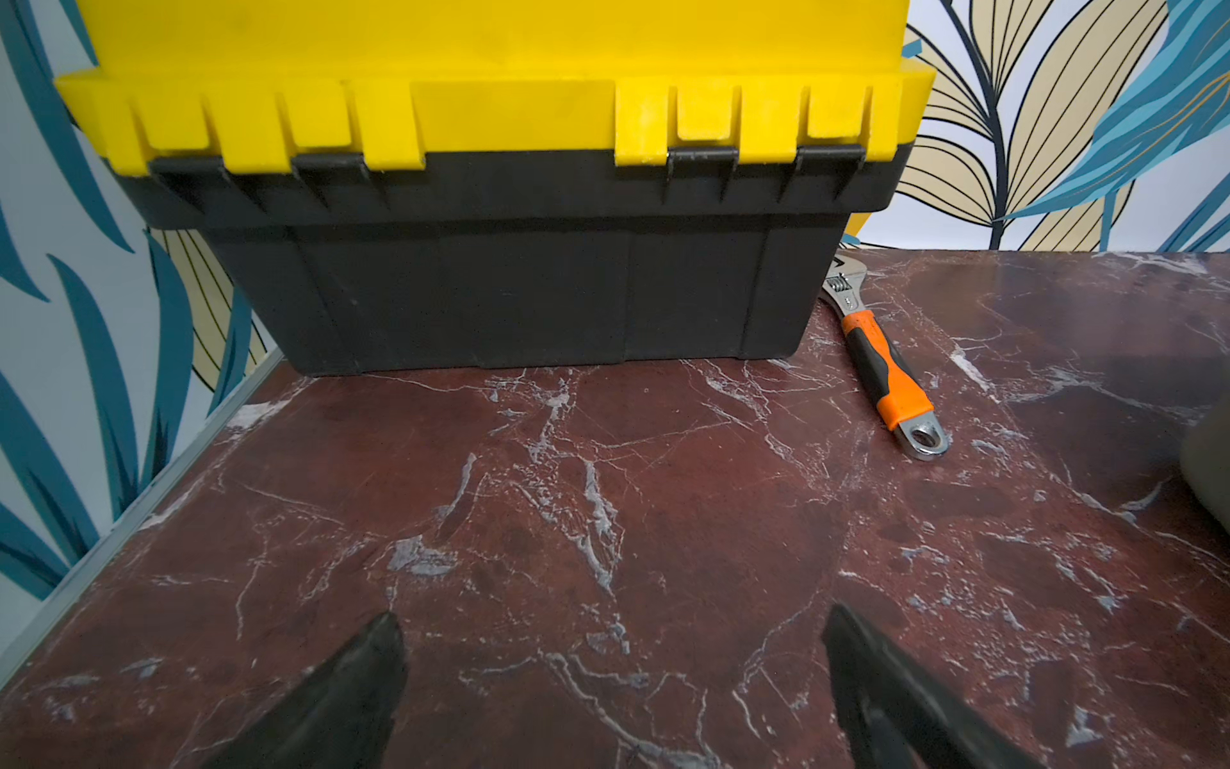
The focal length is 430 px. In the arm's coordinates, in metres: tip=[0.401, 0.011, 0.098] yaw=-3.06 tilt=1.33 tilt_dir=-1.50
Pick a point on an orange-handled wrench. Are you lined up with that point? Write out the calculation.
Orange-handled wrench: at (899, 398)
Spot straight below the gripper: (607, 735)
Offset right in the picture ≈ 0.166 m
Offset up in the picture ≈ 0.143 m
Picture right, in the arm's axes = (cos(yaw), sin(yaw)) = (cos(-3.06), sin(-3.06)) = (-0.997, -0.082)
Picture up, in the arm's axes = (-sin(yaw), cos(yaw)) = (0.082, -0.997)
Move = offset right × picture right + offset up × picture up = 0.166 × (-0.997, -0.082) + 0.143 × (0.082, -0.997) = (-0.154, -0.156) m
New position = tip + move = (0.401, 0.011) + (-0.154, -0.156) = (0.247, -0.145) m
Length of the move = √((-0.154)² + (-0.156)²) = 0.219 m
Lined up (within 0.02 m)? 0.219 ≥ 0.02, so no
